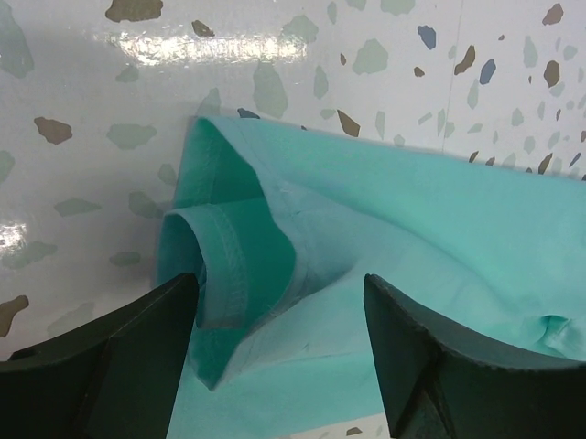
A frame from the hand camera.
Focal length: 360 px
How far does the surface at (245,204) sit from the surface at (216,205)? I get 1.3 cm.
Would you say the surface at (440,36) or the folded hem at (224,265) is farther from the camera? The more distant is the surface at (440,36).
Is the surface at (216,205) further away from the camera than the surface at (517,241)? no
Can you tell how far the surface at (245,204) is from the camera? Approximately 15.1 cm.
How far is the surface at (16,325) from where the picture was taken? Depth: 13.9 cm.
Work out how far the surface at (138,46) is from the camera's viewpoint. It's roughly 12.8 cm from the lens.
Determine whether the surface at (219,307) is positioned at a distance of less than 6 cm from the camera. no
